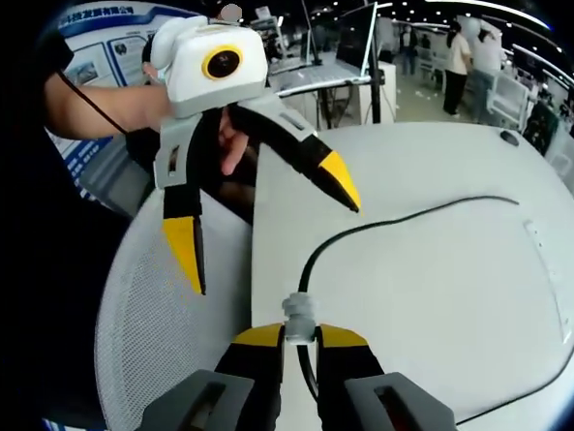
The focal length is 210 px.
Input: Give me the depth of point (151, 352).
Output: 167 mm
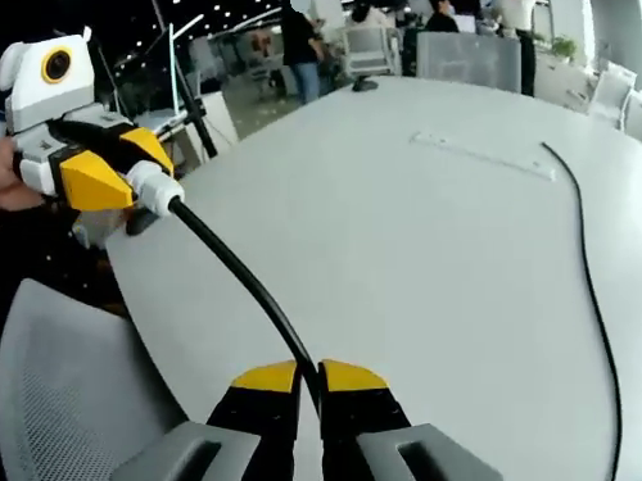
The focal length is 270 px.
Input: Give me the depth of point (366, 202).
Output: 394 mm
